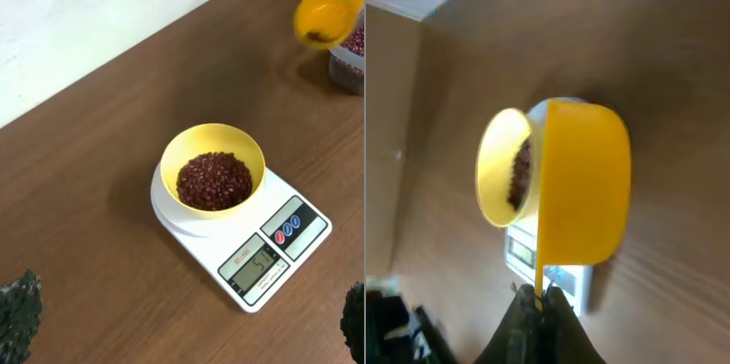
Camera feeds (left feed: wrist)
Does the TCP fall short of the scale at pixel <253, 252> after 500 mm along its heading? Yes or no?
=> no
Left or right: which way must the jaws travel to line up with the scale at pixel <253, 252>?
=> right
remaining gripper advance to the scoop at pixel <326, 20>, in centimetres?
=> roughly 34.7 cm
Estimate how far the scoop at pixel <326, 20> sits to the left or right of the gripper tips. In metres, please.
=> 0.146 m right
